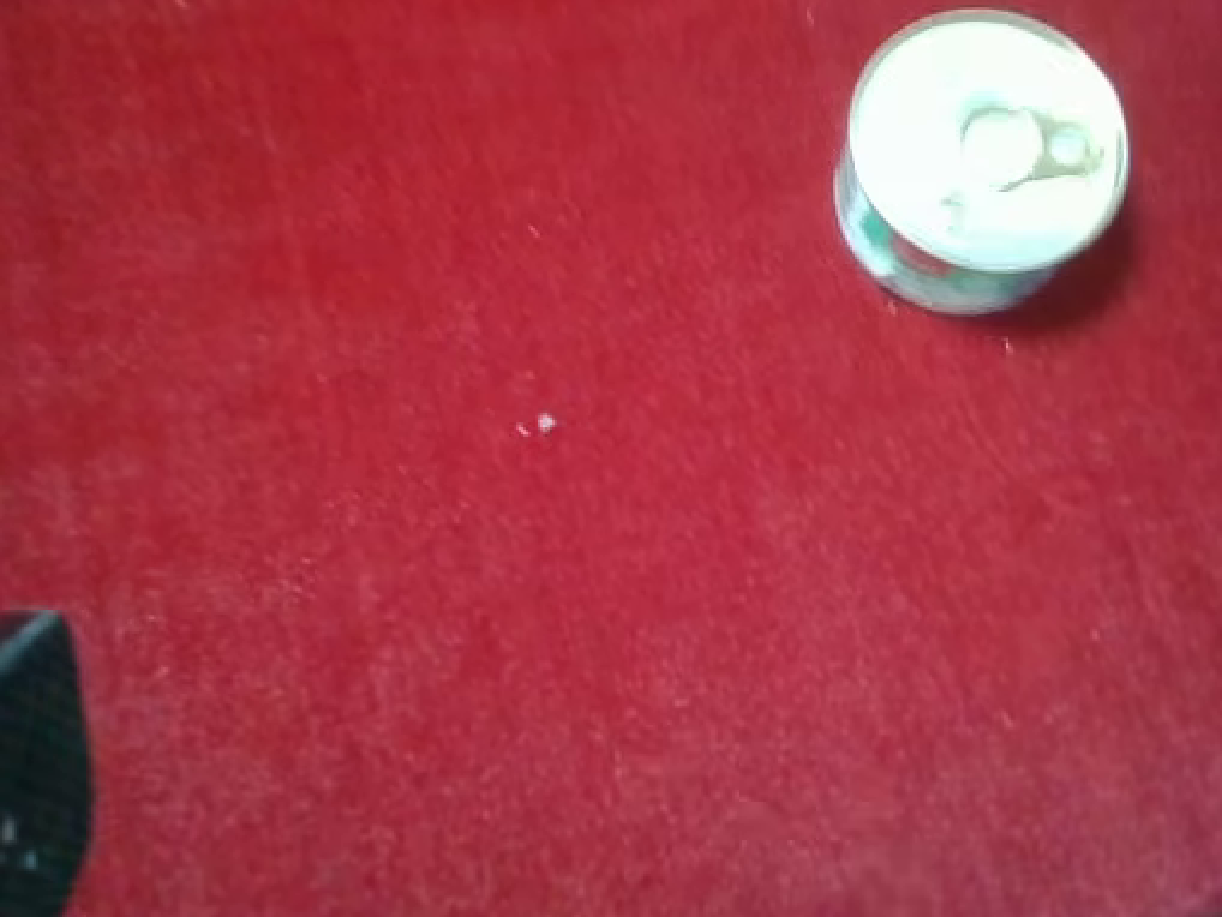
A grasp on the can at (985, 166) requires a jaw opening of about 7.2 cm.
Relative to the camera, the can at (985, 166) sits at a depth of 34.0 cm.
